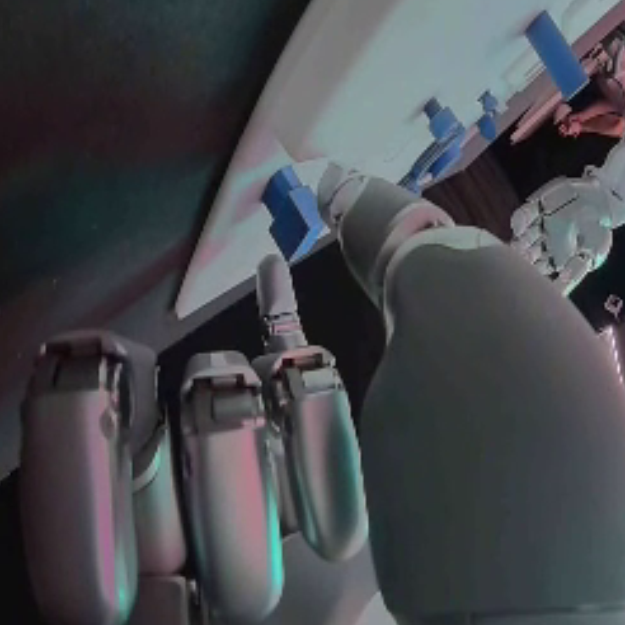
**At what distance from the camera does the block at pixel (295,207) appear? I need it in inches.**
The block at pixel (295,207) sits about 5.0 inches away.

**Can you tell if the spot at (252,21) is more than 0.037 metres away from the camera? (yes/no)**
yes

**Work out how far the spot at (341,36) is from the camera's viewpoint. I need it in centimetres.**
7.7 centimetres.

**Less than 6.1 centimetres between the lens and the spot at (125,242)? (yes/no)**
no

